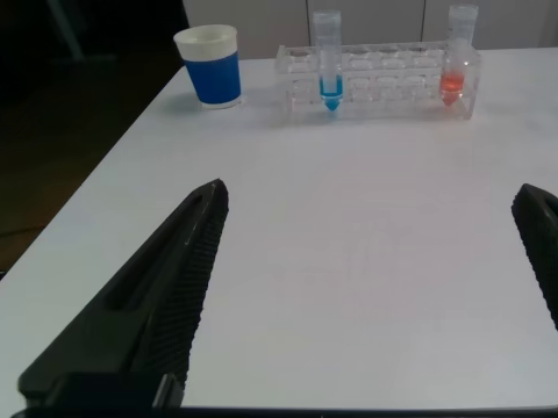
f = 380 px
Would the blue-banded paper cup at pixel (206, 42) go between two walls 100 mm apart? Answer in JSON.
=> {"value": true}
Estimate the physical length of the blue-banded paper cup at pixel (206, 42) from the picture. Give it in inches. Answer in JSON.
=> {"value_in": 4.1}
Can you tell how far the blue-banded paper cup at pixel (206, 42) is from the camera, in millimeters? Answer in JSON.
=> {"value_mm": 443}
